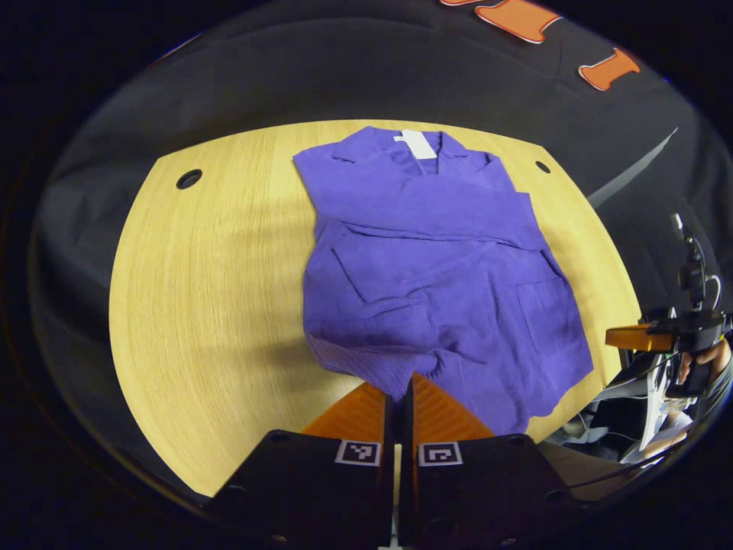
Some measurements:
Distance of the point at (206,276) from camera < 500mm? yes
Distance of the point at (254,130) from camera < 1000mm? yes
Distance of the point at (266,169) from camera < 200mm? no
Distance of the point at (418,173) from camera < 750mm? yes
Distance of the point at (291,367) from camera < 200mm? no
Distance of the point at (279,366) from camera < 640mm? yes
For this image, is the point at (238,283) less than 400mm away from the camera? yes
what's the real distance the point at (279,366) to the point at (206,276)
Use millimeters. around 173mm
